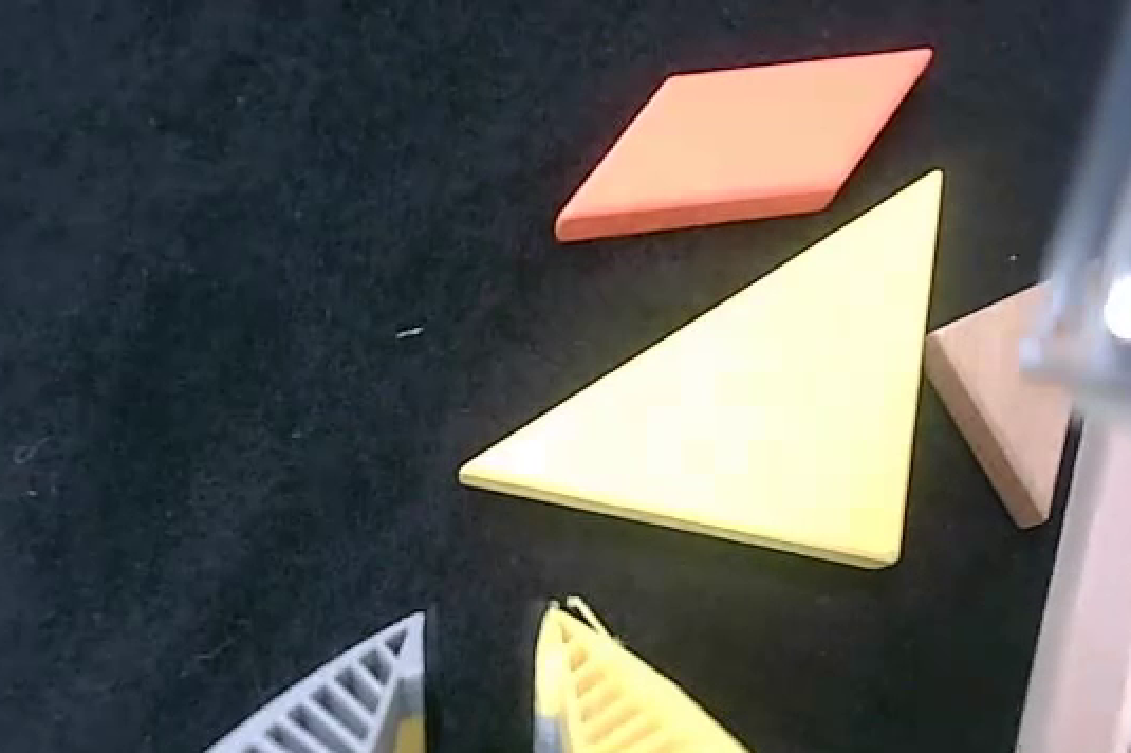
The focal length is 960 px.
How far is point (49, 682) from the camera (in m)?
0.137
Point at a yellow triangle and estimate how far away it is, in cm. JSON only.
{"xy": [768, 415], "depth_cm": 14.6}
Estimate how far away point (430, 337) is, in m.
0.153
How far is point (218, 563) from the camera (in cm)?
14.3
